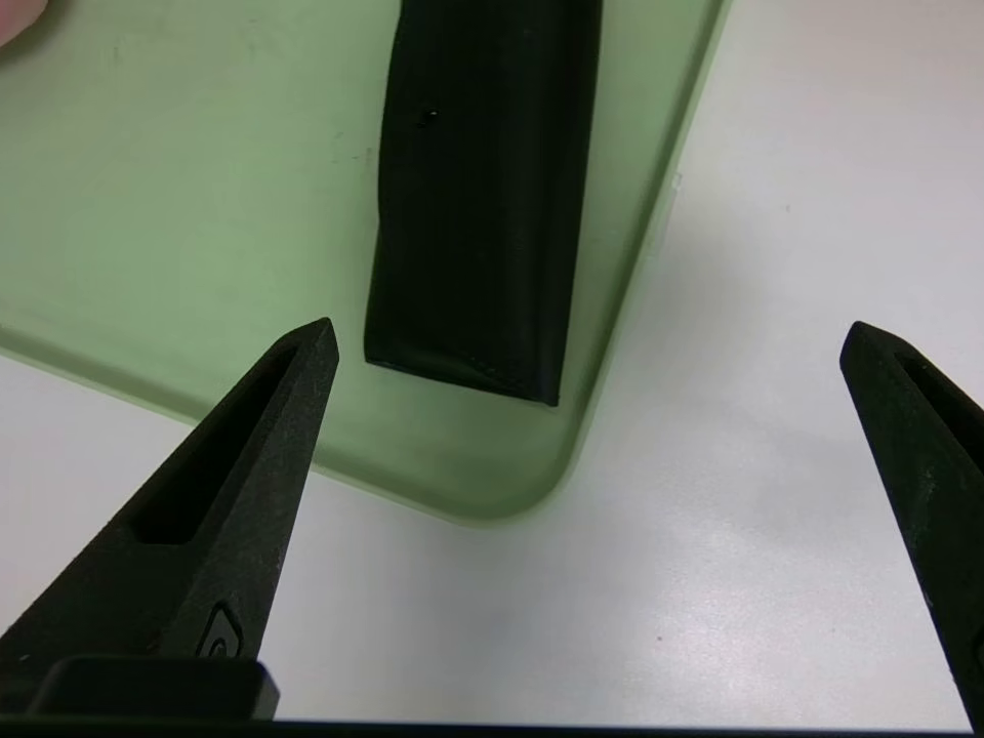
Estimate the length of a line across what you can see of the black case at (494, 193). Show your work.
Actual size ≈ 6.6 cm
Endpoints: (379, 181), (581, 203)
Apparent size = √((581 - 379)² + (203 - 181)²) = 203 px
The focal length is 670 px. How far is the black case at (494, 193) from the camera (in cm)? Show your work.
Depth = focal length × actual size / apparent size = 670 × 6.6 / 203 = 21.8 cm
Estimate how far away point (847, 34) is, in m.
0.229
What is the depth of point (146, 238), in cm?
25.6
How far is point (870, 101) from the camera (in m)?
0.228
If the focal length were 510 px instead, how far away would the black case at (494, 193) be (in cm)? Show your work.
Depth = focal length × actual size / apparent size = 510 × 6.6 / 203 = 16.6 cm
